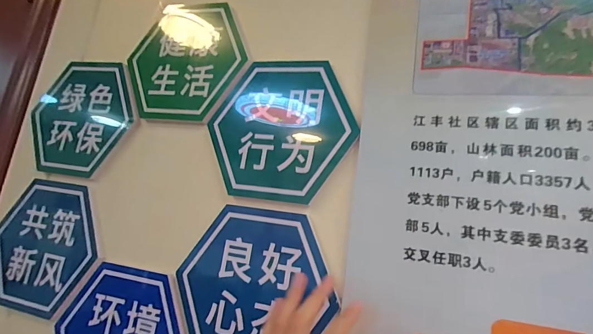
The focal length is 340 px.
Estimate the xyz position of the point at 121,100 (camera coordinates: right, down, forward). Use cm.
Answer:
(-25.7, -9.9, 52.6)

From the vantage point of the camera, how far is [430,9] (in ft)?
1.270

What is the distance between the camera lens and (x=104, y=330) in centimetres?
44.1

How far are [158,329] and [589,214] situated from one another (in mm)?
473

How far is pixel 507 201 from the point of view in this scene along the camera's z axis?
1.056 feet

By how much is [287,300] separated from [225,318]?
0.389ft

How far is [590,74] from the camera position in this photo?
318 mm

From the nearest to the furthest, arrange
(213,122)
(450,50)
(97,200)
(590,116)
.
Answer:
(590,116), (450,50), (213,122), (97,200)

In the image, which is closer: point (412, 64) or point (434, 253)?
point (434, 253)

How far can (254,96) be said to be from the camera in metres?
0.444

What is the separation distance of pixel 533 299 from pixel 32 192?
65.9 centimetres

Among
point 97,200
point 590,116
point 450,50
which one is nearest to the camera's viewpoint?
point 590,116

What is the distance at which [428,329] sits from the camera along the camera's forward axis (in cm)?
32.5

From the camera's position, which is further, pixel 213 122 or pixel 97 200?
pixel 97 200

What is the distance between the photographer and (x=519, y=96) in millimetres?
334

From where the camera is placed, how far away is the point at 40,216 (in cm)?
52.6

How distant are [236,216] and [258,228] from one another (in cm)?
3.3

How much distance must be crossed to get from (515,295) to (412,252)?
0.098 metres

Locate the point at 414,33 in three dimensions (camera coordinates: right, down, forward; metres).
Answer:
(0.139, -0.156, 0.387)

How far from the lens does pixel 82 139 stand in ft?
1.743

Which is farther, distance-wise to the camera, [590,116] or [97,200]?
[97,200]

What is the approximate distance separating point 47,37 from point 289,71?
1.583 feet

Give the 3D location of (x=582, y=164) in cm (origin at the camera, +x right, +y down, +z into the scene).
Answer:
(27.2, -0.2, 30.7)
